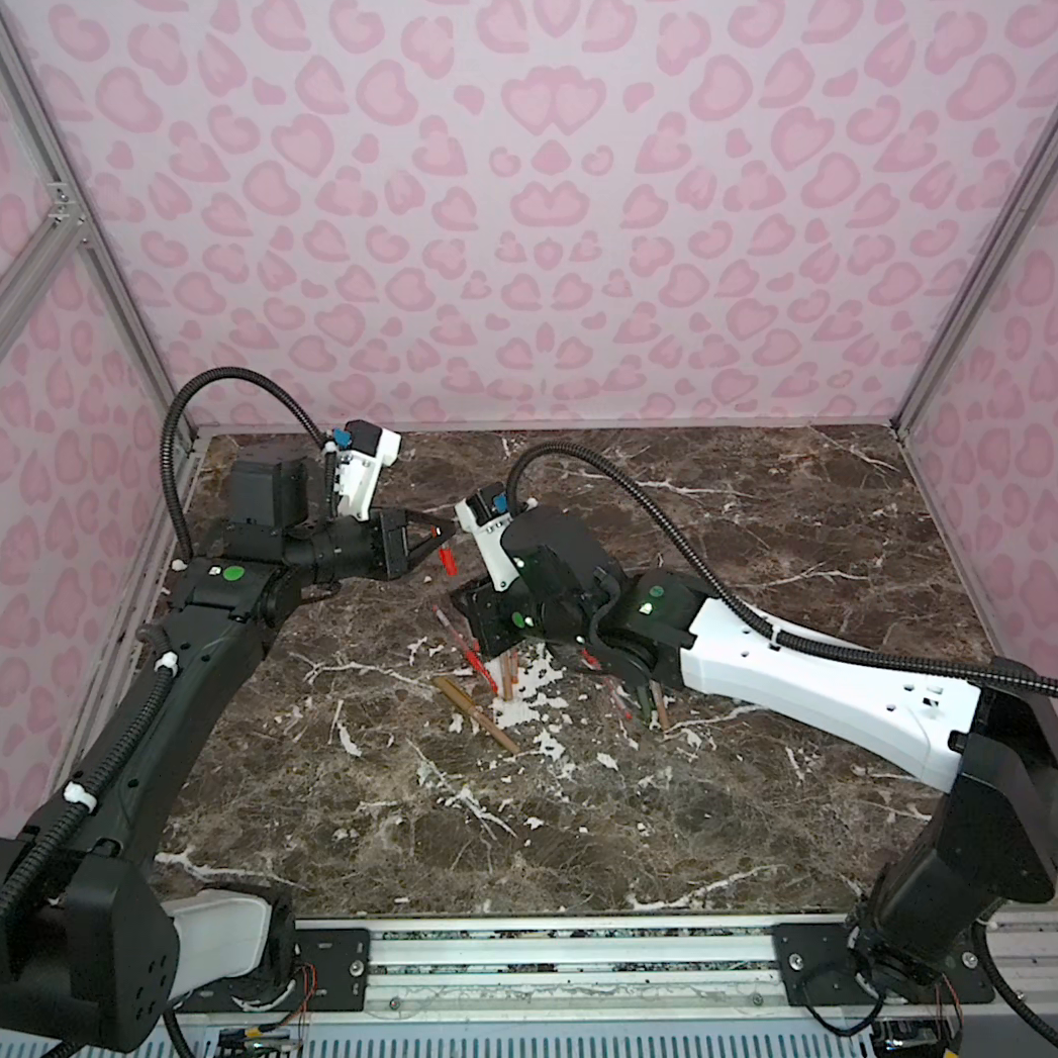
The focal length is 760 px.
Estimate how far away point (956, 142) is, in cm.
92.1
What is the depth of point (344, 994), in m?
0.730
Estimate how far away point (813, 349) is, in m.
1.161
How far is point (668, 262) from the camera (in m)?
1.046
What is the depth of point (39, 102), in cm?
85.8
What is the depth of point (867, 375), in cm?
120.1
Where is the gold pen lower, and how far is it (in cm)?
(458, 696), 93.2 cm
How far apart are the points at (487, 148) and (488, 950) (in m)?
0.906
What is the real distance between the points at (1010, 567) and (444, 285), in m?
0.875
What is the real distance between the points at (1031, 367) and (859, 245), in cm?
27.2
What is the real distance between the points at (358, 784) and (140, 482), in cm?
59.6
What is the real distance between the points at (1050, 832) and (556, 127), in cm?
83.6
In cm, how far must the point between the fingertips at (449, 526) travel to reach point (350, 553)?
12.5
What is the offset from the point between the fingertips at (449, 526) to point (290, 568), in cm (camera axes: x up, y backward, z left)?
-2.6, 15.6, 11.6
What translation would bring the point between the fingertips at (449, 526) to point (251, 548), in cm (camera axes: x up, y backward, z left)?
-1.0, 15.2, 14.9
